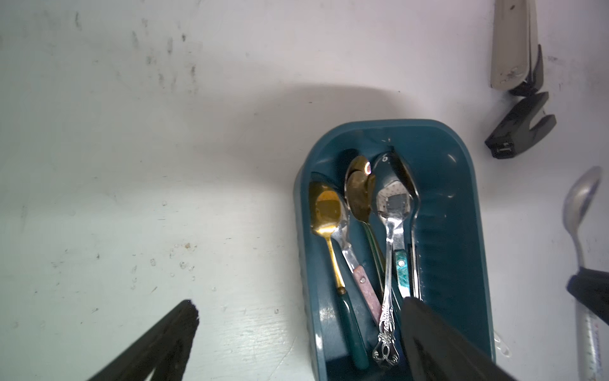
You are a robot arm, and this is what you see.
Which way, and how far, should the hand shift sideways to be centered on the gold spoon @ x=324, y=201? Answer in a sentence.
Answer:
In the left-right direction, the gold spoon @ x=324, y=201 is displaced from the claw by 2.2 centimetres right.
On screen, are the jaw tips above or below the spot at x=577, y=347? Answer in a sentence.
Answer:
In the image, the jaw tips are above the spot at x=577, y=347.
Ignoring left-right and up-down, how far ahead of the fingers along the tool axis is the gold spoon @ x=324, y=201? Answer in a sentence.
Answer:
Along the tool axis, the gold spoon @ x=324, y=201 sits beyond the tool tip by 11.2 centimetres.
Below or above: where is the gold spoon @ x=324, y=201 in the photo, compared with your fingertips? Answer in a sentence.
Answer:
The gold spoon @ x=324, y=201 appears above the fingertips in the photo.
